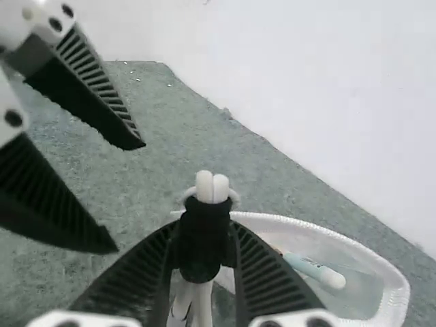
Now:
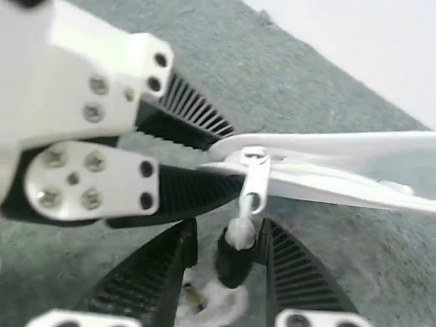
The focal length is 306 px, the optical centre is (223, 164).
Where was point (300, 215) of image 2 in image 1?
hidden
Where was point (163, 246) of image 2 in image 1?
on the gripper
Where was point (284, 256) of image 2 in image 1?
on the gripper
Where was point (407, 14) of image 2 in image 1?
[341, 119]
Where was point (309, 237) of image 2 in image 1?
hidden
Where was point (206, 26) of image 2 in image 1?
[176, 116]
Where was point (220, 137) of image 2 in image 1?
moved
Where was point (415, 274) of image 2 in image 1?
out of view
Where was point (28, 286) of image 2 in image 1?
out of view
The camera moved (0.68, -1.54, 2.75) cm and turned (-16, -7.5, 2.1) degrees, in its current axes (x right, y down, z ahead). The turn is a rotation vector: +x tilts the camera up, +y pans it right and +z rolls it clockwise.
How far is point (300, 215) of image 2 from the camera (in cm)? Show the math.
Same point in image 1: hidden, so can't triangulate
Depth by eye ≈ 28.4 cm
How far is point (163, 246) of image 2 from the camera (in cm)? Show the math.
Same point in image 1: it moves with the camera, so can't triangulate
Depth by eye ≈ 10.9 cm
